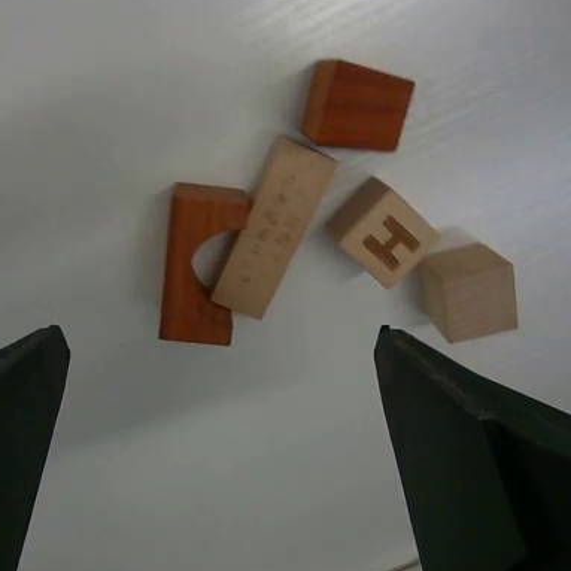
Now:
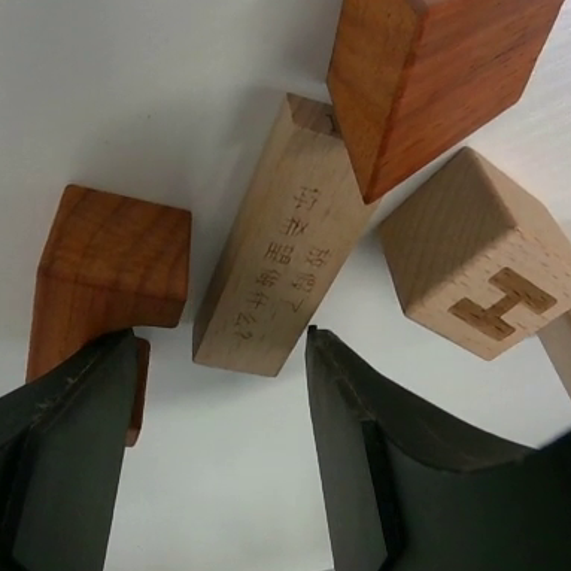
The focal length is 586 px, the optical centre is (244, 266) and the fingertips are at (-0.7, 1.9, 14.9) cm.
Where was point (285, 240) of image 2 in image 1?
[275, 208]
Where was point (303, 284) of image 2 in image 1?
[282, 240]
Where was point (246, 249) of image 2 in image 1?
[253, 212]
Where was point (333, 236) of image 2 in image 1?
[301, 208]
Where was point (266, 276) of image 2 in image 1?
[263, 233]
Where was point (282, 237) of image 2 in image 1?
[273, 206]
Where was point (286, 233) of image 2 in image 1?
[276, 203]
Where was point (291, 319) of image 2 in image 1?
[274, 267]
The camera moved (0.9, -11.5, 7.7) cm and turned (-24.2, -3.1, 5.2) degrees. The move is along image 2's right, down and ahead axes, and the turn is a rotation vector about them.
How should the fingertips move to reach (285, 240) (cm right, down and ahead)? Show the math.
In image 1: (275, 208)
Lens distortion: small
With the camera's turn undone = (275, 208) rotated by (24.2, 3.1, -5.2) degrees = (296, -76)
Parallax in y = -76 − 240 = -316 px
Pixels from centre = -76 − 266 = -342 px
Depth = (focal length × move down − pixels from centre × move ahead) ÷ parallax = (586 × (-11.5) − (-342) × 7.7) ÷ (-316) = (-6739 − (-2633.4)) ÷ (-316) = -4105.6 ÷ (-316) = 13.0 cm
Right of the camera = (x − centre x) × depth ÷ focal length = (285 − 244) × 13.0 ÷ 586 = 0.9 cm
Down from the camera = (y − centre y) × depth ÷ focal length = (240 − 266) × 13.0 ÷ 586 = -0.6 cm
Offset = (right, down, depth) − fingertips = (0.9, -0.6, 13.0) − (-0.7, 1.9, 14.9) = (1.6, -2.5, -1.9) cm
Would the fingertips close on that exact spot? no
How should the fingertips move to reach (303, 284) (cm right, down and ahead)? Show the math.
In image 1: (282, 240)
Lens distortion: small
With the camera's turn undone = (282, 240) rotated by (24.2, 3.1, -5.2) degrees = (306, -35)
Parallax in y = -35 − 284 = -319 px
Pixels from centre = -35 − 266 = -301 px
Depth = (focal length × move down − pixels from centre × move ahead) ÷ parallax = (586 × (-11.5) − (-301) × 7.7) ÷ (-319) = (-6739 − (-2317.7)) ÷ (-319) = -4421.3 ÷ (-319) = 13.9 cm
Right of the camera = (x − centre x) × depth ÷ focal length = (303 − 244) × 13.9 ÷ 586 = 1.4 cm
Down from the camera = (y − centre y) × depth ÷ focal length = (284 − 266) × 13.9 ÷ 586 = 0.4 cm
Offset = (right, down, depth) − fingertips = (1.4, 0.4, 13.9) − (-0.7, 1.9, 14.9) = (2.1, -1.5, -1.0) cm
Would the fingertips close on that exact spot? maybe
